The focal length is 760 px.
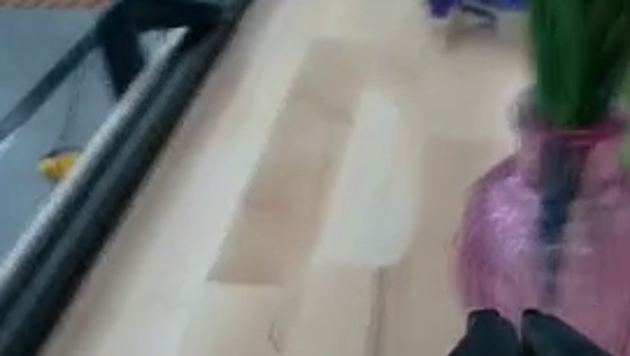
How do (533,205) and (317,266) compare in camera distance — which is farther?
(317,266)

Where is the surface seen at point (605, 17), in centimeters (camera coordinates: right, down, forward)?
(6.3, -3.5, 15.6)

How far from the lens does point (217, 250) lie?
34.9 centimetres

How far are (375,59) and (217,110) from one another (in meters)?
0.10

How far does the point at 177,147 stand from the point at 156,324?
0.408 ft

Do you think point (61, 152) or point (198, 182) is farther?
point (61, 152)

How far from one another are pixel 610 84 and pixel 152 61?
0.35 metres

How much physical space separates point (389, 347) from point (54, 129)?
1.94 metres

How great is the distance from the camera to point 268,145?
41.0 cm

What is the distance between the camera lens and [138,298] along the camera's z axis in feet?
1.09

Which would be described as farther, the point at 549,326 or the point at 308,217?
the point at 308,217

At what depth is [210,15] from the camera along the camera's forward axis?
48.6 centimetres

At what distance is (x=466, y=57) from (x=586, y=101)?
29.8cm

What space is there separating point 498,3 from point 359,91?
11.6 cm

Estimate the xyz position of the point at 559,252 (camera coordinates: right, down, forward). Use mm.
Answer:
(63, 19, 189)

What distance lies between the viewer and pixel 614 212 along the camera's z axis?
0.18m

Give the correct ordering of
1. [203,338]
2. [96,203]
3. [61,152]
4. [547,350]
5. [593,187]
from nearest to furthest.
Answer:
[547,350] < [593,187] < [203,338] < [96,203] < [61,152]

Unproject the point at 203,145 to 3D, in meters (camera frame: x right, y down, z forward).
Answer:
(-0.057, -0.017, 0.417)

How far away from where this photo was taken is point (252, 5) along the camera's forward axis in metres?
0.55

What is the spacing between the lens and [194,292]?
33.1 cm

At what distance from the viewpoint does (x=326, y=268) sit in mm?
330

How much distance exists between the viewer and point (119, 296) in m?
0.34

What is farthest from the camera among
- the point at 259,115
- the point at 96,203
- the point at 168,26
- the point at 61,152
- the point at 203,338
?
the point at 61,152
